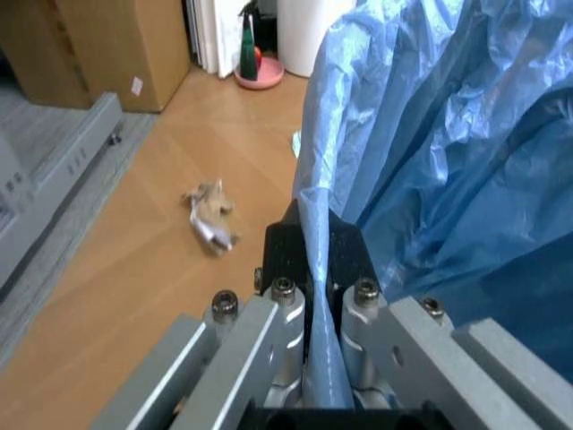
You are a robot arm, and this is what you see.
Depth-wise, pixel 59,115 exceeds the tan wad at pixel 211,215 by 283 mm.
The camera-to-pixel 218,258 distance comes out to 641 mm.
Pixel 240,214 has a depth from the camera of 722 mm.
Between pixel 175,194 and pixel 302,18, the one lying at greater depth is pixel 302,18.
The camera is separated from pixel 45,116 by 928 mm.
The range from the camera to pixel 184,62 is 1145 mm.
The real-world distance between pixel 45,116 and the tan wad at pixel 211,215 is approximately 705 mm.
